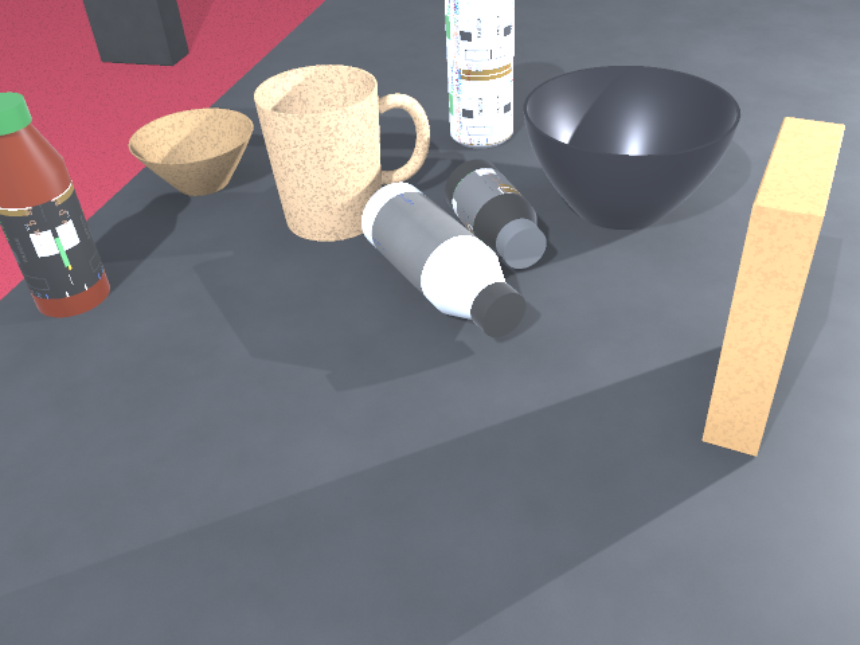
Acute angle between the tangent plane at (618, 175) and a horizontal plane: 75°
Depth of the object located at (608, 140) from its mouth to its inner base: 0.073 meters
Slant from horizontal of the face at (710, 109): 75°
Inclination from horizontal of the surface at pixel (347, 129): 87°
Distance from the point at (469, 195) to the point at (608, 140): 0.139 meters
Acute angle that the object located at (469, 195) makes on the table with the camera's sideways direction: 70°
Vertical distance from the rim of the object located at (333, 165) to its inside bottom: 0.095 meters
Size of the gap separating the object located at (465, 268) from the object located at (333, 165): 0.024 meters
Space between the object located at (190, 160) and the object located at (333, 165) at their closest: 0.040 meters
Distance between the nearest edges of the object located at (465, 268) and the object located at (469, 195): 0.012 meters
